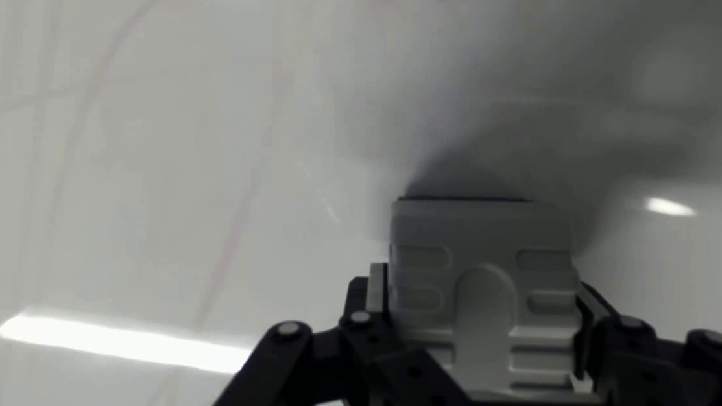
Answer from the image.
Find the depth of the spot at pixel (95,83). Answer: Depth: 16.4 cm.
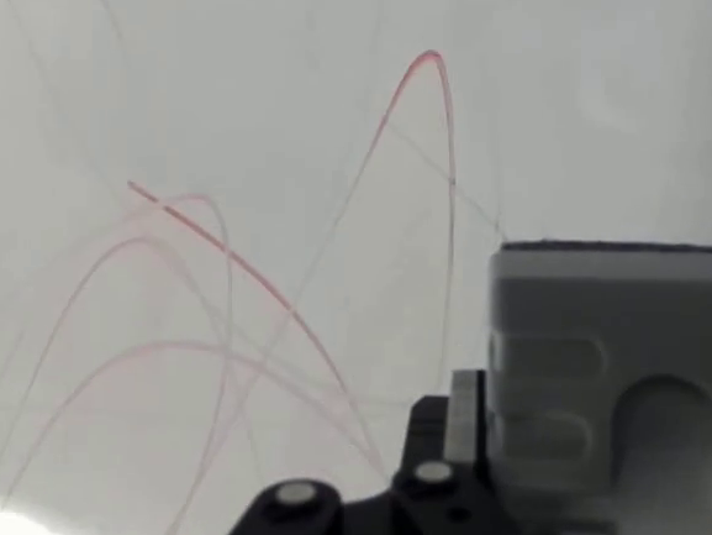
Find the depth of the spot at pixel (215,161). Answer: Depth: 31.6 cm.
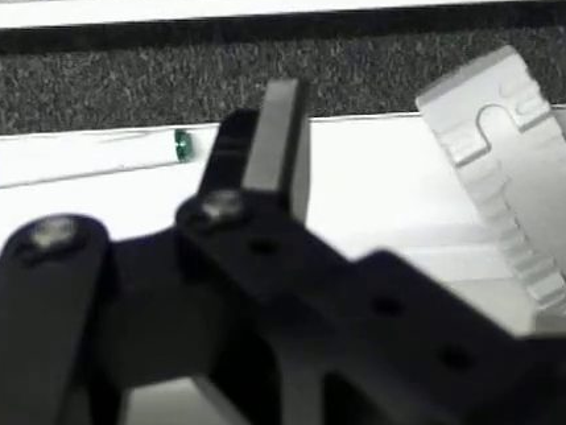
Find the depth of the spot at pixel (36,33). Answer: Depth: 116.6 cm.
